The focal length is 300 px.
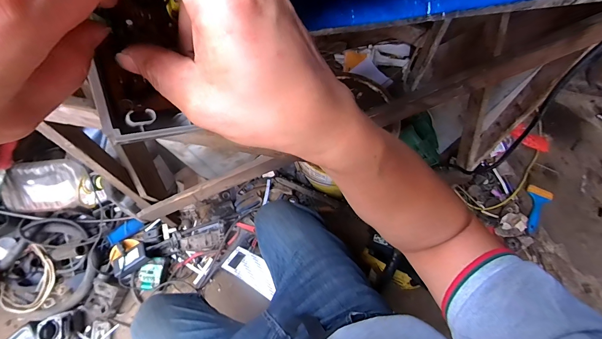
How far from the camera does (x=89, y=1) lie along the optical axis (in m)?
0.112

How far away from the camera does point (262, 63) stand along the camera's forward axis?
13.1 cm

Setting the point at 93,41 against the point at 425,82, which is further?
the point at 425,82

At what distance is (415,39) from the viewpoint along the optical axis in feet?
3.156

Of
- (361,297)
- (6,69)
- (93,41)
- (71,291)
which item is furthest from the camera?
(71,291)

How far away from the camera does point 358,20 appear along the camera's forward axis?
0.238 metres

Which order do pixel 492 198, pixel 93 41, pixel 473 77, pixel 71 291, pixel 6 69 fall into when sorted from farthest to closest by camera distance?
pixel 492 198, pixel 71 291, pixel 473 77, pixel 93 41, pixel 6 69

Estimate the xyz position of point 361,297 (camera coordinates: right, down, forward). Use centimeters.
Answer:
(11.9, 25.4, 60.5)

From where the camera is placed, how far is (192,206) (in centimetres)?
97.5

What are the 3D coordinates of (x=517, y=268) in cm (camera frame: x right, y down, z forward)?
(18.4, 8.4, 25.9)

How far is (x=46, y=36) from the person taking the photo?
102mm

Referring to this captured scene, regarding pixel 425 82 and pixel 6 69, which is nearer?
pixel 6 69

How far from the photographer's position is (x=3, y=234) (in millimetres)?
885

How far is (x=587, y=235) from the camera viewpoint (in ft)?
2.963

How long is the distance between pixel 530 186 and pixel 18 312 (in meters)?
1.571

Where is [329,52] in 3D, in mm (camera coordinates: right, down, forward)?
(115, -469, 1216)

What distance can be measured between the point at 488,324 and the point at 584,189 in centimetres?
101.8

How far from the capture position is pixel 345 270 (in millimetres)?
640

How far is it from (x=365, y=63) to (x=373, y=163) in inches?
41.08

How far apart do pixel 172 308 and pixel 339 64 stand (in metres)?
1.013

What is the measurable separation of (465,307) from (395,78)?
1036mm

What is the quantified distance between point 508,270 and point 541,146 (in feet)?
2.825

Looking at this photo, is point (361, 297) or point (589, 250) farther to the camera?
point (589, 250)
